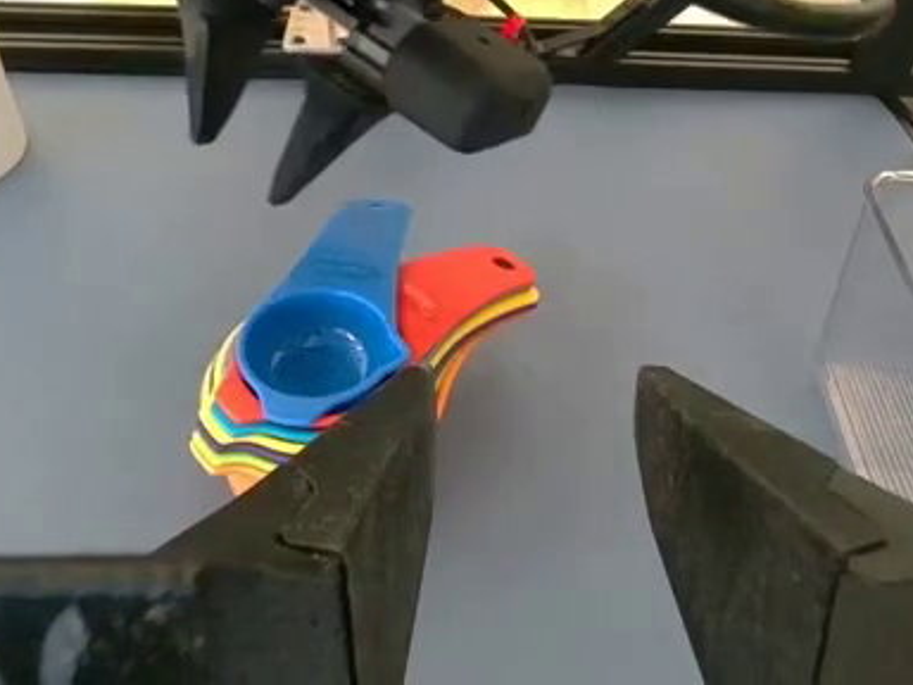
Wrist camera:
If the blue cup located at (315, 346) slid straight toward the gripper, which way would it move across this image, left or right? right
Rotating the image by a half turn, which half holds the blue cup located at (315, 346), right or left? right
